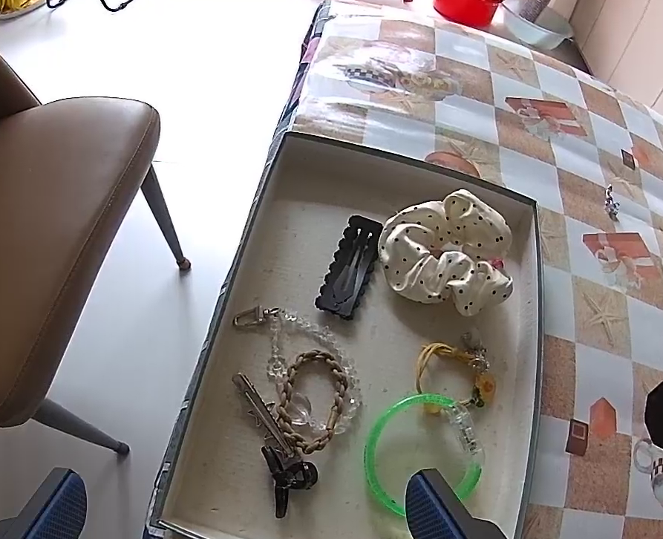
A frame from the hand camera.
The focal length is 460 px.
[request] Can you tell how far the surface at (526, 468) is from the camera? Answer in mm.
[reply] 247mm
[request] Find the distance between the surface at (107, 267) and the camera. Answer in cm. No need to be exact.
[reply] 94cm
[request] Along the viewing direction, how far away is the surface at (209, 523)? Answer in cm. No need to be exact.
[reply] 23cm
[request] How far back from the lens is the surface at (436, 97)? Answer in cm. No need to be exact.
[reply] 45cm
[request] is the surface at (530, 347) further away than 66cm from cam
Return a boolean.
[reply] false
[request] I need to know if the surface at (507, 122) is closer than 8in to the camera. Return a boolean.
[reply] false
